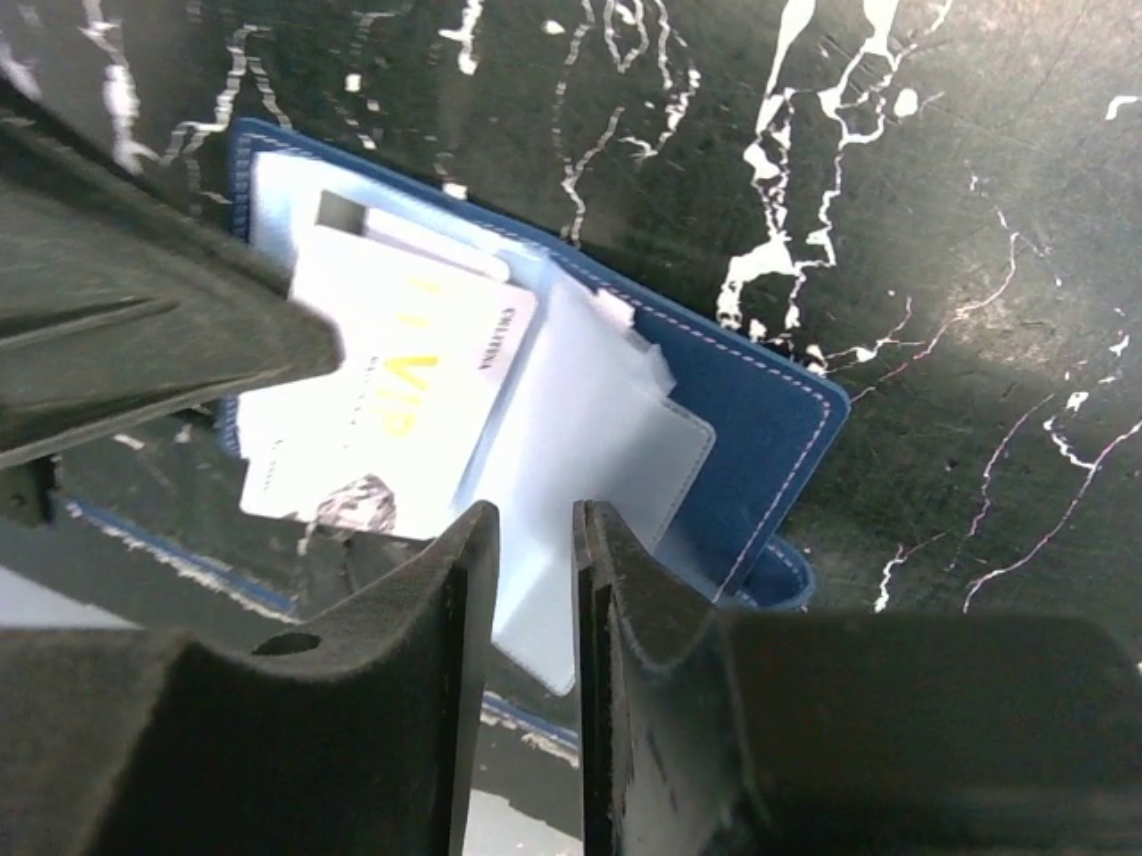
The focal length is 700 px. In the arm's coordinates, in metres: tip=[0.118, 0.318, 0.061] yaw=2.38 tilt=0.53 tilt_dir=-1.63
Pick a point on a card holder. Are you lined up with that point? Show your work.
Card holder: pixel (775, 414)
Spot straight below the gripper: (571, 460)
Error right in the picture ≈ 0.044 m
Error up in the picture ≈ 0.012 m
Picture right, in the arm's axes = (cos(yaw), sin(yaw)) = (cos(2.38), sin(2.38)) = (-0.724, 0.690)
Picture up, in the arm's axes = (-sin(yaw), cos(yaw)) = (-0.690, -0.724)
Move = error right · picture right + error up · picture up = 0.044 · (-0.724, 0.690) + 0.012 · (-0.690, -0.724) = (-0.040, 0.022) m
New position = tip + move = (0.118, 0.318) + (-0.040, 0.022) = (0.078, 0.340) m
Length of the move = √((-0.040)² + 0.022²) = 0.046 m
Lined up (within 0.02 m)? 0.046 ≥ 0.02, so no
